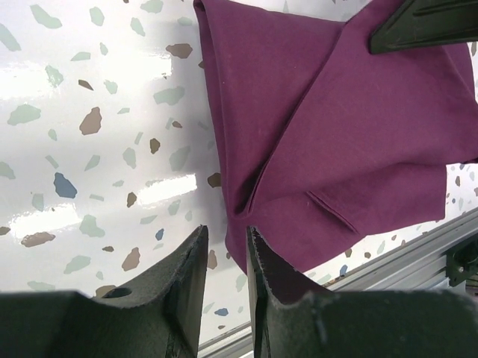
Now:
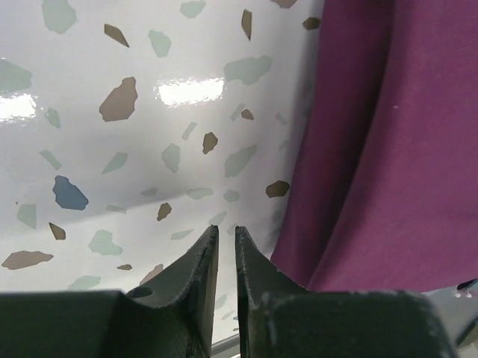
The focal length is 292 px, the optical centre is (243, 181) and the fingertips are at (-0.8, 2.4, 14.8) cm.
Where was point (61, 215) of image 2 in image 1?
[60, 202]
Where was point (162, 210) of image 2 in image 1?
[130, 198]
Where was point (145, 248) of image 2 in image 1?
[121, 232]
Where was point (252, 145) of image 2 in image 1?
[186, 146]
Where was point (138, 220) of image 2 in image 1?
[113, 206]
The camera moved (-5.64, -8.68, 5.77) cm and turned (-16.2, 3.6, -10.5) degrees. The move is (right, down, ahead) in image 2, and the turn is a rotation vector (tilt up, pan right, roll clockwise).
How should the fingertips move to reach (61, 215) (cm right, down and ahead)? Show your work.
In image 1: (60, 202)
Lens distortion: small
Without the rotation = (60, 202) rotated by (16.2, -3.6, 10.5) degrees = (33, 79)
Parallax in y = 79 - 215 = -136 px
Pixels from centre = 79 - 181 = -102 px
Depth = (focal length · move down - pixels from centre · move ahead) / parallax = (292 · (-8.68) - (-102) · 5.77) / (-136) = (-2534.56 - (-588.54)) / (-136) = -1946.02 / (-136) = 14.3 cm
Right of the camera = (x - centre x) · depth / focal length = (61 - 243) · 14.3 / 292 = -8.9 cm
Down from the camera = (y - centre y) · depth / focal length = (215 - 181) · 14.3 / 292 = 1.7 cm
Offset = (right, down, depth) - fingertips = (-8.9, 1.7, 14.3) - (-0.8, 2.4, 14.8) = (-8.1, -0.7, -0.5) cm
Between the fingers? no
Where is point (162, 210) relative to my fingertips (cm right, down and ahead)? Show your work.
In image 1: (130, 198)
Lens distortion: small
Without the rotation = (130, 198) rotated by (16.2, -3.6, 10.5) degrees = (111, 90)
Parallax in y = 90 - 210 = -120 px
Pixels from centre = 90 - 181 = -91 px
Depth = (focal length · move down - pixels from centre · move ahead) / parallax = (292 · (-8.68) - (-91) · 5.77) / (-120) = (-2534.56 - (-525.07)) / (-120) = -2009.49 / (-120) = 16.7 cm
Right of the camera = (x - centre x) · depth / focal length = (162 - 243) · 16.7 / 292 = -4.6 cm
Down from the camera = (y - centre y) · depth / focal length = (210 - 181) · 16.7 / 292 = 1.7 cm
Offset = (right, down, depth) - fingertips = (-4.6, 1.7, 16.7) - (-0.8, 2.4, 14.8) = (-3.8, -0.7, 1.9) cm
Between the fingers? no
